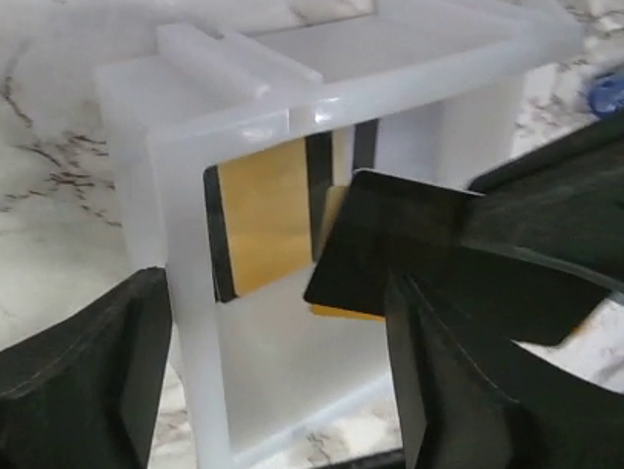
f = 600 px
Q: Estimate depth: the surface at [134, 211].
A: 20.5 centimeters
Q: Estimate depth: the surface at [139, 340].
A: 12.3 centimeters
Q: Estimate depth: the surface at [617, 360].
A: 56.4 centimeters
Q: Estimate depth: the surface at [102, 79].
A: 18.8 centimeters
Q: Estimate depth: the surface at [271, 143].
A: 14.3 centimeters
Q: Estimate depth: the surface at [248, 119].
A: 13.7 centimeters
